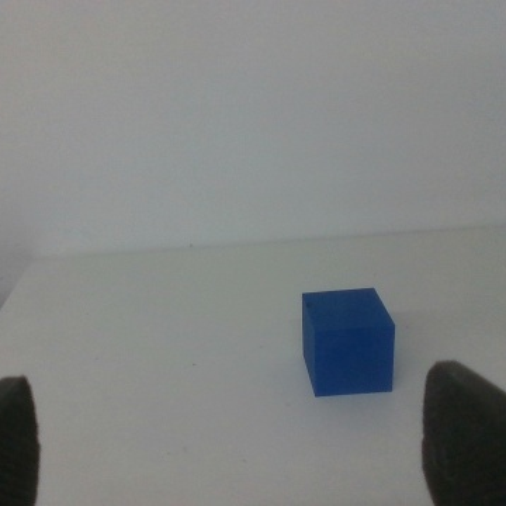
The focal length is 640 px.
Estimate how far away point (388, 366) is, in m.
0.413
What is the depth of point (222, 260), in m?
0.635
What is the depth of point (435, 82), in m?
0.595
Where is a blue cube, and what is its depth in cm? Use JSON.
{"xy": [347, 322], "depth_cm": 40.8}
